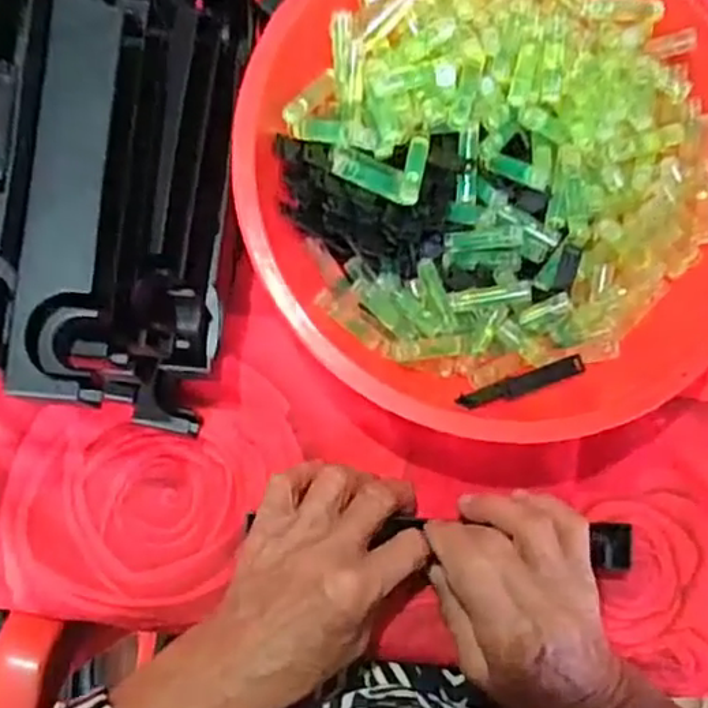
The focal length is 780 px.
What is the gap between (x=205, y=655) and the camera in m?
0.332

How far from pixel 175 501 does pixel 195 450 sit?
0.029 m

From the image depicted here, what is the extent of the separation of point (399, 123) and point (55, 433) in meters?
0.234

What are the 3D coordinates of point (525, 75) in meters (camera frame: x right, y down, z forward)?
(0.084, -0.131, 0.402)

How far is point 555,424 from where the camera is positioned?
0.360 meters

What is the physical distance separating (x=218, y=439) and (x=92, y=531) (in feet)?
0.265

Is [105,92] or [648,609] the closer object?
[105,92]

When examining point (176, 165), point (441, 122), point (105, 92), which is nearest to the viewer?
point (105, 92)

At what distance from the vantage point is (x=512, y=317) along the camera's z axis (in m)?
0.408

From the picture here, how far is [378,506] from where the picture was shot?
14.07 inches

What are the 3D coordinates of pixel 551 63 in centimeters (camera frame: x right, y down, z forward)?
(9.6, -13.6, 40.1)

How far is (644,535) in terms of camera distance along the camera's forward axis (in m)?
0.415

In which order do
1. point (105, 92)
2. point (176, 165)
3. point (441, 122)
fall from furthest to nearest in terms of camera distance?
point (441, 122), point (176, 165), point (105, 92)

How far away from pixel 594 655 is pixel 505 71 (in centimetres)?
28.7

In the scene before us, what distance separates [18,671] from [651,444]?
36.9 cm

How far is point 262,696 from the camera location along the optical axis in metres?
0.324

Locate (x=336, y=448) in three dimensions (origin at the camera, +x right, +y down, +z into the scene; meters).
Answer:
(-0.009, 0.052, 0.417)

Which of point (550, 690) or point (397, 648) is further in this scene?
point (397, 648)

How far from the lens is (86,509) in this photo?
0.403 meters

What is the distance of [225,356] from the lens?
0.421 m

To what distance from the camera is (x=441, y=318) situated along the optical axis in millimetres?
402

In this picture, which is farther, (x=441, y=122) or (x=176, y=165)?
(x=441, y=122)

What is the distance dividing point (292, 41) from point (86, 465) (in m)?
0.230
